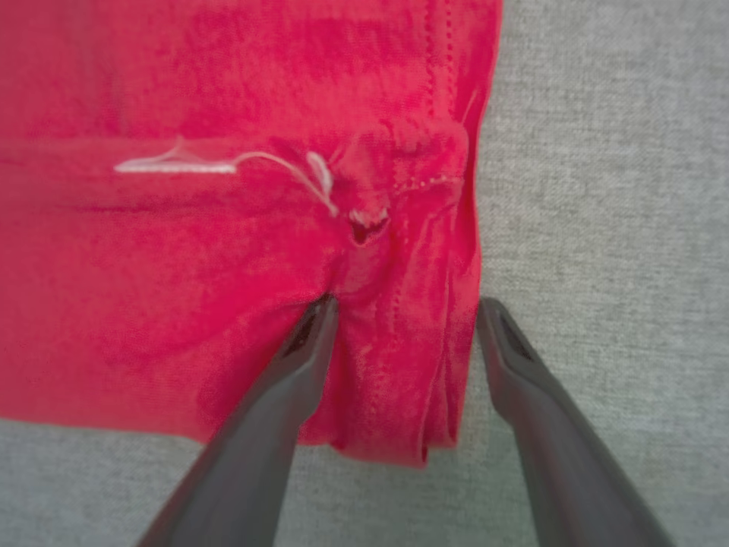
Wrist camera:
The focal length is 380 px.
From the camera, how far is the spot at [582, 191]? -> 8.9 cm.
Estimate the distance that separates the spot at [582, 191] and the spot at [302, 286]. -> About 7.6 cm apart.
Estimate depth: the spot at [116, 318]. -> Around 10.9 cm.
